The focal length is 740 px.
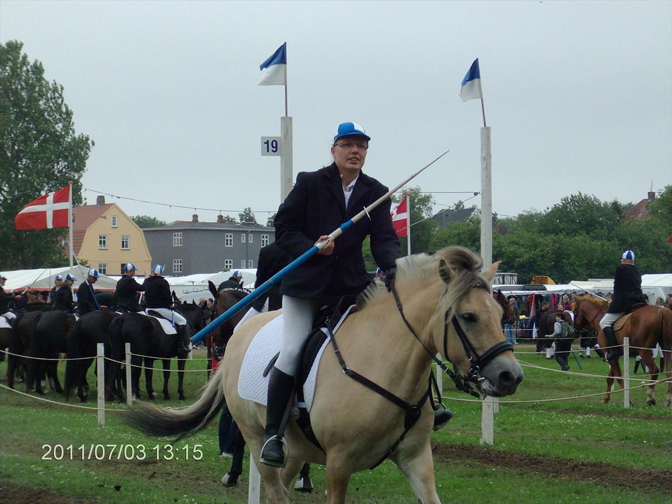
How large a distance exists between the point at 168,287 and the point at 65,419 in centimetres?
512

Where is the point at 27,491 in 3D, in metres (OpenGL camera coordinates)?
(-3.06, -2.38, -7.39)

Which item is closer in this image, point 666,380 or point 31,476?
point 31,476

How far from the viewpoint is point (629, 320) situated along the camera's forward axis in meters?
15.9

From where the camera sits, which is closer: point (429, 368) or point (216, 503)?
point (429, 368)

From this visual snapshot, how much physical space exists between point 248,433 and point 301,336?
1363mm

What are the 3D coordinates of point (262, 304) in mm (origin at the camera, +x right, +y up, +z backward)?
(-789, -566, -8023)

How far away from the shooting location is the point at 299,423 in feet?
16.9

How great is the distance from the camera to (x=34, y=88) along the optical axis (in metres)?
51.2

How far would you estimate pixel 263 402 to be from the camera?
5531 mm

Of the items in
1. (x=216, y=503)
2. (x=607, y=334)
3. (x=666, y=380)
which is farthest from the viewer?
(x=607, y=334)

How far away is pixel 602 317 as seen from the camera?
17.5 m

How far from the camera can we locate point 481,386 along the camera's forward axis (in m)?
4.16

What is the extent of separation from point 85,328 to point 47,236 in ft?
118

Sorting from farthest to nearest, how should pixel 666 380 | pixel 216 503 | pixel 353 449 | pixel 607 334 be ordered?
pixel 607 334
pixel 666 380
pixel 216 503
pixel 353 449

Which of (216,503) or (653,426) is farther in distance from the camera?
(653,426)

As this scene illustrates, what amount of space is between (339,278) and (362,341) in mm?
659

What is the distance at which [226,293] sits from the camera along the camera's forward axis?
13.7 meters

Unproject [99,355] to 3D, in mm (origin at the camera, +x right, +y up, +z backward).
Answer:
(-3899, -1697, -12258)

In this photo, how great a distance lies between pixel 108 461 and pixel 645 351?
11148 millimetres

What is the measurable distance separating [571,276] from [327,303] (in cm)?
5613

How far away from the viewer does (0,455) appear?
9.30m

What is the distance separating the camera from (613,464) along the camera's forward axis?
355 inches
